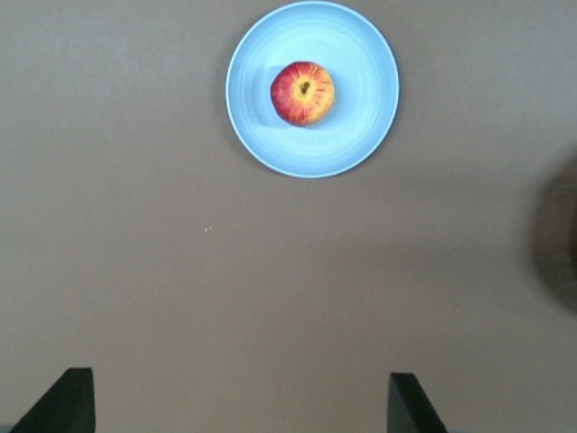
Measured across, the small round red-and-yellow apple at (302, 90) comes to 6.8 centimeters.
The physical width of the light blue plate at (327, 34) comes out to 19.8 centimeters.
